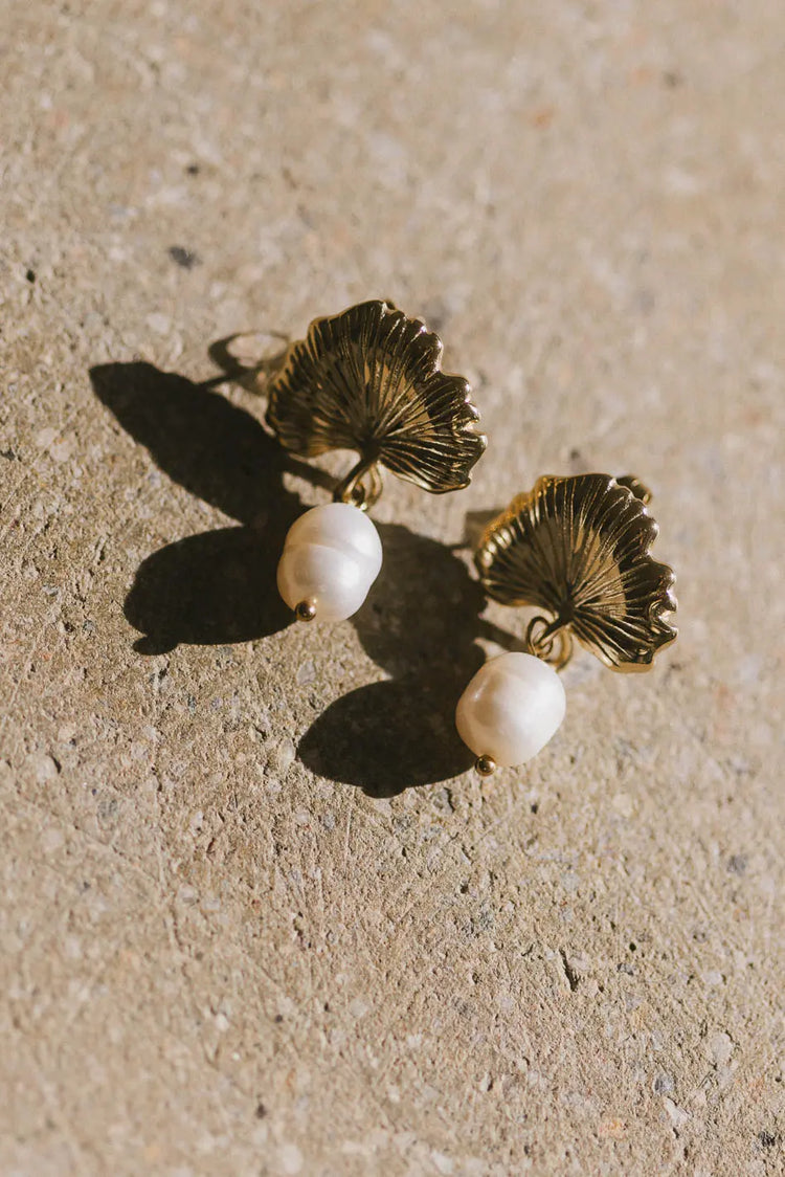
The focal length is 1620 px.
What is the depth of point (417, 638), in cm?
16.3
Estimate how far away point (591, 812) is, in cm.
16.2
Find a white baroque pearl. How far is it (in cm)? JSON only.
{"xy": [330, 560], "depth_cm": 15.0}
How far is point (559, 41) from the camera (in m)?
0.197
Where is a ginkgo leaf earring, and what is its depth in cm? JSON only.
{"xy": [368, 418], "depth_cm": 15.8}
